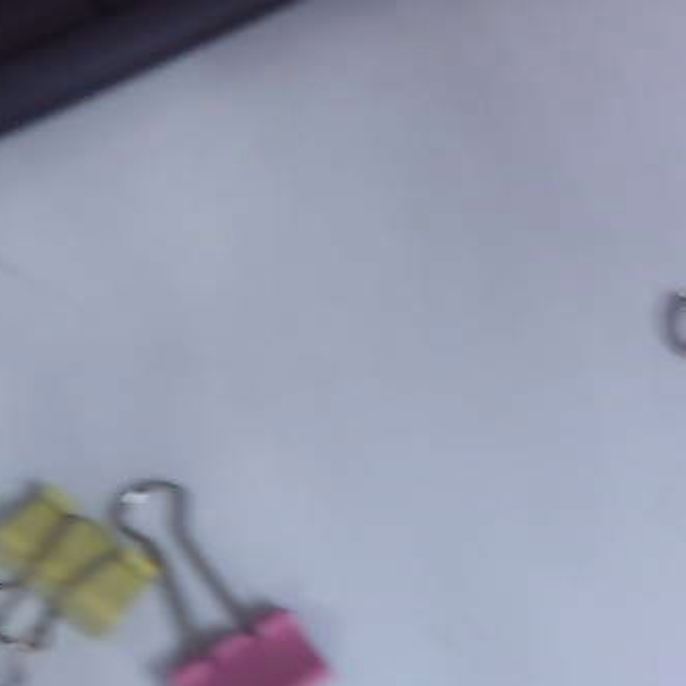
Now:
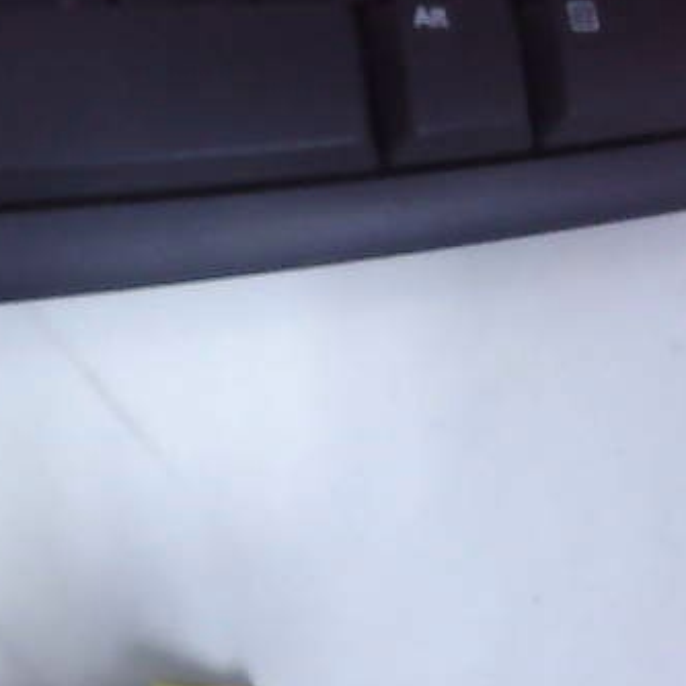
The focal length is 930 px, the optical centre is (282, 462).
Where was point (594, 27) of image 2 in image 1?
out of view
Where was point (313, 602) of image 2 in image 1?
[170, 338]
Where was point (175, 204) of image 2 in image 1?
out of view
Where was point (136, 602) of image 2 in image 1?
[44, 373]
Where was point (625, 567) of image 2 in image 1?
[394, 249]
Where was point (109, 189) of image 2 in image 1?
out of view
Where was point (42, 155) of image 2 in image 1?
out of view
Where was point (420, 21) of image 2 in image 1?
out of view
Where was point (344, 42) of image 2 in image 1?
out of view
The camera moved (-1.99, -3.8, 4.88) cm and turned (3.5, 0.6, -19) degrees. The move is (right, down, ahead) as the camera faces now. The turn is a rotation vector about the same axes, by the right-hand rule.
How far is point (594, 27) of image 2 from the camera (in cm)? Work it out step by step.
Same point in image 1: out of view, so can't triangulate
Depth ≈ 12.6 cm
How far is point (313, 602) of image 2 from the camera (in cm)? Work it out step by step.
Same point in image 1: (170, 338)
Lens distortion: small
With the camera's turn undone = (170, 338) rotated by (-3.5, -0.6, 19) degrees = (198, 363)
Parallax in y = 363 - 602 = -239 px
Pixels from centre = 363 - 462 = -99 px
Depth = (focal length · move down - pixels from centre · move ahead) / parallax = (930 · (-3.8) - (-99) · 4.88) / (-239) = (-3534 - (-483.12)) / (-239) = -3050.88 / (-239) = 12.8 cm
